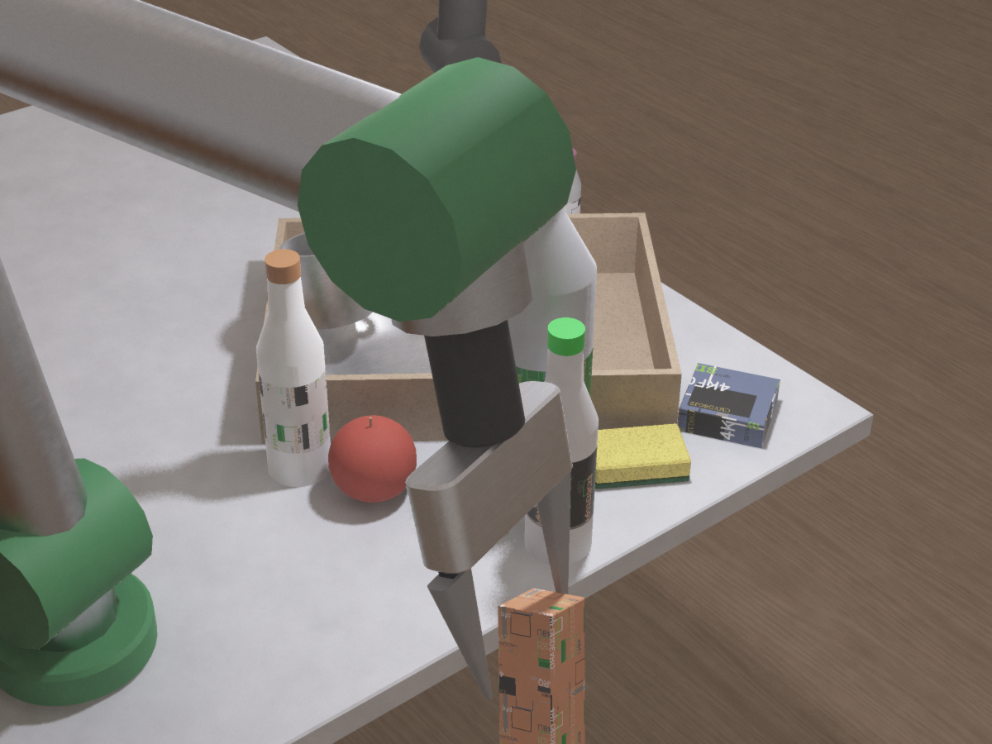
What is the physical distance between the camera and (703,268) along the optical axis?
10.034ft

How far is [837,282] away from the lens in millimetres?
3021

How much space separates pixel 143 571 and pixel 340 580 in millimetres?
172

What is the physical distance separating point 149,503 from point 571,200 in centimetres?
58.7

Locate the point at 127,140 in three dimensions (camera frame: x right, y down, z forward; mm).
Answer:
(-213, -134, 914)

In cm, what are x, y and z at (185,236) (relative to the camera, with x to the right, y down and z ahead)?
(-35.9, -15.6, 182.8)

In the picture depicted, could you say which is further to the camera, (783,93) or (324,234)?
(783,93)

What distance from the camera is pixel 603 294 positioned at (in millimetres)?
1729

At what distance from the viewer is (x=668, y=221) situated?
126.09 inches

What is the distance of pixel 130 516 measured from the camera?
48.62 inches

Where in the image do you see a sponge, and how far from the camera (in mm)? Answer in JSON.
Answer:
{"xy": [641, 456], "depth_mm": 1466}

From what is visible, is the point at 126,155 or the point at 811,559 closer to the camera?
the point at 126,155

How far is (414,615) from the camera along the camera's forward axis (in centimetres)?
133.3

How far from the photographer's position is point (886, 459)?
258.7 centimetres

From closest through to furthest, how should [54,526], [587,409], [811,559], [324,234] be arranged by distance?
[324,234], [54,526], [587,409], [811,559]

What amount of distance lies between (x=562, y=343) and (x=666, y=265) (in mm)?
1832

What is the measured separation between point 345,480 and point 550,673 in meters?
0.490

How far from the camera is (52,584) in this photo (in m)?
1.177
